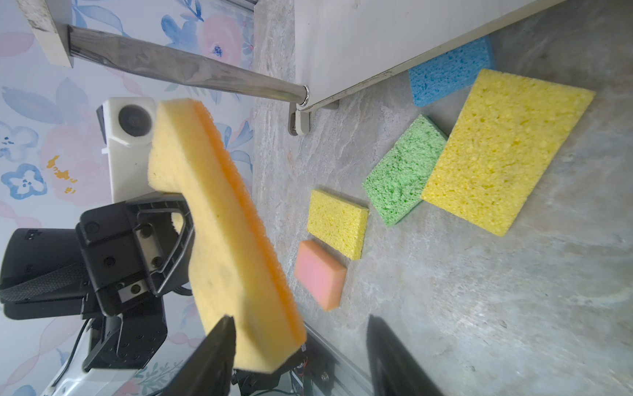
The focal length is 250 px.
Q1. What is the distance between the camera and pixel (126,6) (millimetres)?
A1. about 514 millimetres

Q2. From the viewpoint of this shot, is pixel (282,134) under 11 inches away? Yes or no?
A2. no

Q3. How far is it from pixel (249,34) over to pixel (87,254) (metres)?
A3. about 0.724 metres

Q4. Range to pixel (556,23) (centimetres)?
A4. about 21.2 centimetres

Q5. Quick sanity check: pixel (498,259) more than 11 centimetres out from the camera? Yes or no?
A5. yes

